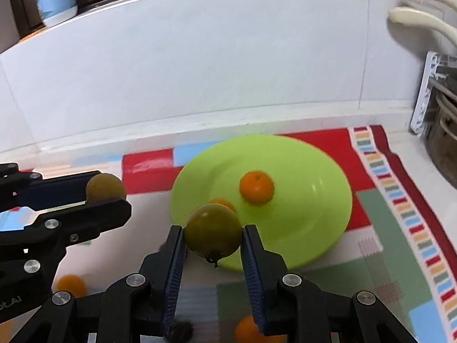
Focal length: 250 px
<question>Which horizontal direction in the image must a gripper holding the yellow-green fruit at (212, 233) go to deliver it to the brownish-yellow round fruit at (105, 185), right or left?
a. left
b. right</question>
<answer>a</answer>
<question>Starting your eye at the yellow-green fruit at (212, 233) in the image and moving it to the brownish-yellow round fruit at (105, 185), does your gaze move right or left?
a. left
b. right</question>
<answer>a</answer>
